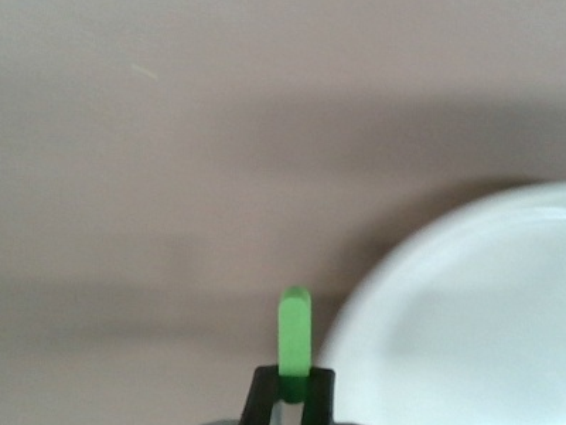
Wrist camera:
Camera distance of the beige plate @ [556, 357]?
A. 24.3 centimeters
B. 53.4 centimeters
A
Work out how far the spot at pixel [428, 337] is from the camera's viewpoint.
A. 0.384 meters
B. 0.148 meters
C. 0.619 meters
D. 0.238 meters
D
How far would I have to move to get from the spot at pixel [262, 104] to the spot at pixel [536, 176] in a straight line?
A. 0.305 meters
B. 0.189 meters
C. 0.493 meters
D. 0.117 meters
D
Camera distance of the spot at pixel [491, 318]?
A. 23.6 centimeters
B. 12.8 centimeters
A
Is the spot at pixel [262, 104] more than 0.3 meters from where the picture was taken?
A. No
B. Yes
A
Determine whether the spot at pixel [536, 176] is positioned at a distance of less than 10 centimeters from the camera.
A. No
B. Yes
A
